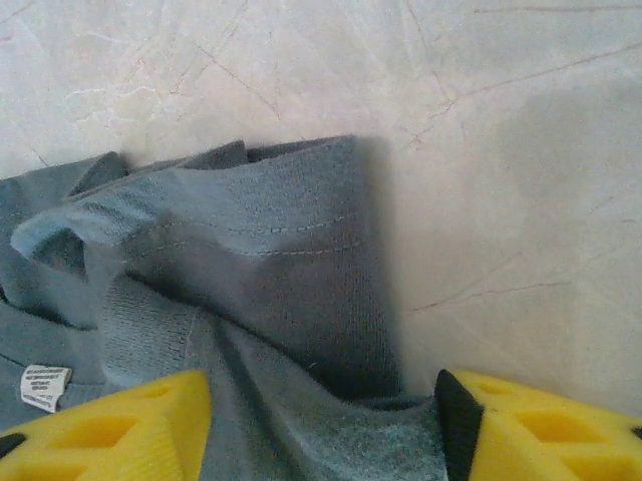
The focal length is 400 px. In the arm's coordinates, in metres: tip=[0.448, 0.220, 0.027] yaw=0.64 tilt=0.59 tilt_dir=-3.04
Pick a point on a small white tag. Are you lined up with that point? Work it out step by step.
Small white tag: pixel (43, 383)
Where the gripper would land: (327, 385)
Gap right in the picture ≈ -0.136 m
Gap up in the picture ≈ -0.036 m
Picture right, in the arm's axes = (cos(yaw), sin(yaw)) = (cos(0.64), sin(0.64)) = (0.802, 0.597)
Picture up, in the arm's axes = (-sin(yaw), cos(yaw)) = (-0.597, 0.802)
Move = gap right · picture right + gap up · picture up = -0.136 · (0.802, 0.597) + (-0.036) · (-0.597, 0.802) = (-0.088, -0.110) m
Target = tip + move = (0.448, 0.220) + (-0.088, -0.110) = (0.360, 0.110) m
Length of the move = √((-0.088)² + (-0.110)²) = 0.141 m
Lined up (within 0.02 m)? 0.141 ≥ 0.02, so no
